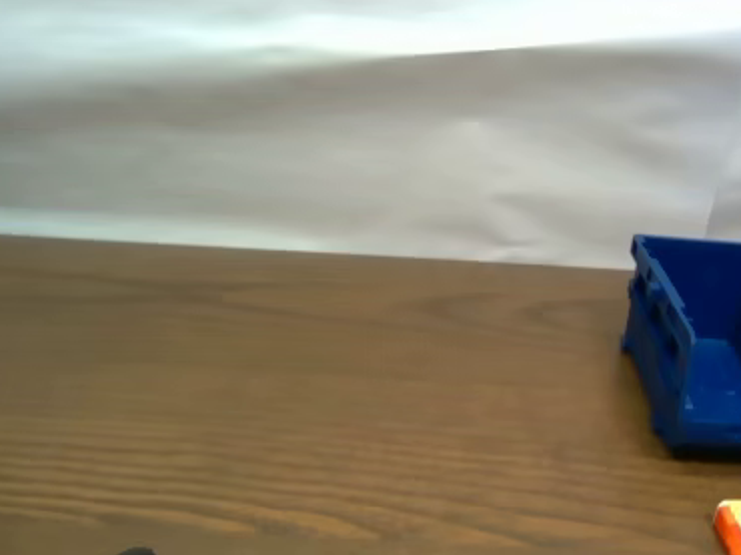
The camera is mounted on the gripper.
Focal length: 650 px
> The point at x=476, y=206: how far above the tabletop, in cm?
5.5 cm
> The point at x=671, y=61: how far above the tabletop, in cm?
18.8 cm
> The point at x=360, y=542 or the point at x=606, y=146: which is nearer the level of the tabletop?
the point at x=360, y=542
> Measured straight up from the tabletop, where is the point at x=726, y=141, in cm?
12.8 cm
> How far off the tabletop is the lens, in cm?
25.1 cm
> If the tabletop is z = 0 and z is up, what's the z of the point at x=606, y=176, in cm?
9.1 cm
